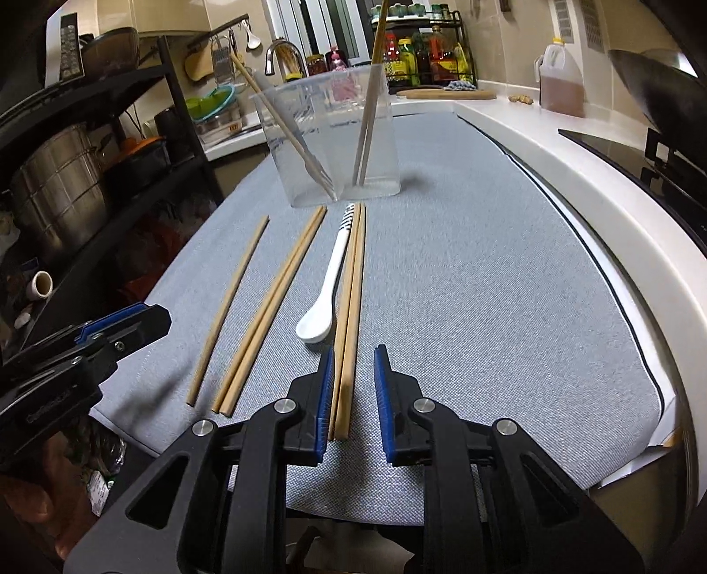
Operator: Looking at this photo, what's the depth of the surface at (404, 161)? I need it in cm.
Robot: I'd estimate 37.3 cm.
Operator: In three-dimensional space, how far apart are the surface at (290, 379) and the surface at (347, 207)? I need it in cm.
Robot: Straight line: 19.9 cm.
Operator: what depth is the surface at (347, 207) at
I need it in cm.
Robot: That's 28.8 cm.
Operator: If you measured from the camera, would the surface at (397, 293) or the surface at (466, 93) be closer?
Robot: The surface at (397, 293) is nearer the lens.
Operator: If I'm looking through this camera, how far away is the surface at (411, 511)? I need it in cm.
Robot: I'd estimate 8.9 cm.
